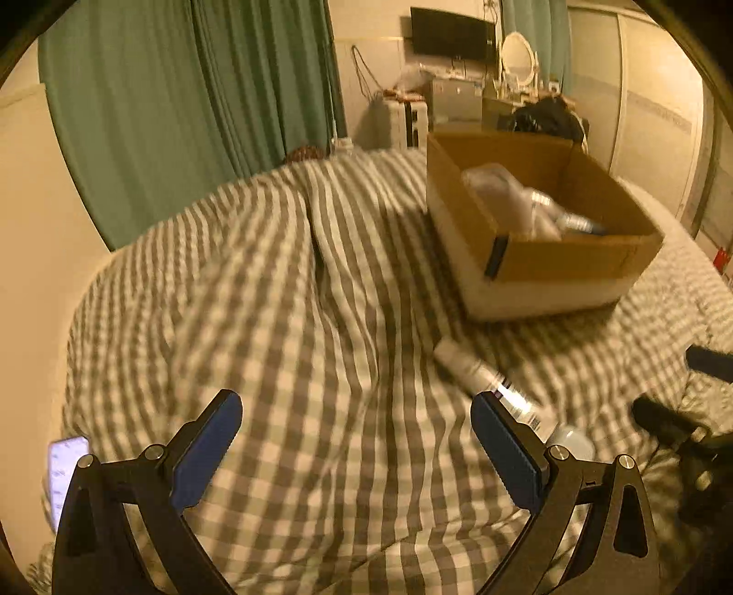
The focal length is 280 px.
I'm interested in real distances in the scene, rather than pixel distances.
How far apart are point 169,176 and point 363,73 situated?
1.56 metres

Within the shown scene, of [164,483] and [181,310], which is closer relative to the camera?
[164,483]

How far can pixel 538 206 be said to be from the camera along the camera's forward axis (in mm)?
264

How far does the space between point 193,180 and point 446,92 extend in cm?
163.9

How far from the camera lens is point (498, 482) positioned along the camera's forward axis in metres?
0.15

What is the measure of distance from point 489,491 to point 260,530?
149mm

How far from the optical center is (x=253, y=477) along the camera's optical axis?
11.6 cm

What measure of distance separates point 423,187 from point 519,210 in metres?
0.19

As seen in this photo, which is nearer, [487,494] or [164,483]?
[164,483]

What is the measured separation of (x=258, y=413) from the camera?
13.4 centimetres

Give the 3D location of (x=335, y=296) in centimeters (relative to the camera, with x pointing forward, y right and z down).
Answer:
(22.3, -1.6, -1.3)

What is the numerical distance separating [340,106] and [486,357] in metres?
2.17

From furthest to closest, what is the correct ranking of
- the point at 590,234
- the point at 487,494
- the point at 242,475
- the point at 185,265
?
1. the point at 185,265
2. the point at 590,234
3. the point at 487,494
4. the point at 242,475

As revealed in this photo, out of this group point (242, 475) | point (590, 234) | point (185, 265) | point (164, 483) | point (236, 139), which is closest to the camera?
point (164, 483)

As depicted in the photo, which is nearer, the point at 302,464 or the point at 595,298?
the point at 302,464

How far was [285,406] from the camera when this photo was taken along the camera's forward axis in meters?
0.14

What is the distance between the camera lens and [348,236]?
280 mm

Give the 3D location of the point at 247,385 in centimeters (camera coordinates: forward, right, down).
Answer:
(13.9, -5.8, 3.8)

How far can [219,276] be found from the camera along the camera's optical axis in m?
0.19

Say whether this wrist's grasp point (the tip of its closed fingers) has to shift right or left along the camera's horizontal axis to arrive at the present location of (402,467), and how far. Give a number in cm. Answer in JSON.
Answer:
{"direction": "right", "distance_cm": 3.0}

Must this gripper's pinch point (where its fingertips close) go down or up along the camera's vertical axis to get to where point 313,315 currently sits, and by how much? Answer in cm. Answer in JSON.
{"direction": "up", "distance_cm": 3.3}

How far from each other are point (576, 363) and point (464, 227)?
0.517 ft

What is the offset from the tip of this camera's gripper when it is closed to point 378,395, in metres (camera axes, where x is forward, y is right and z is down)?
(0.066, 0.017, 0.024)

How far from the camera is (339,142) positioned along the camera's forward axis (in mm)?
1452

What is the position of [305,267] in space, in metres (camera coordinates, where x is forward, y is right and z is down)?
(0.230, -0.042, -0.038)

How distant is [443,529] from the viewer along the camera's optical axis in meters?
0.14

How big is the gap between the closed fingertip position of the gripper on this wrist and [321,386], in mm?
36
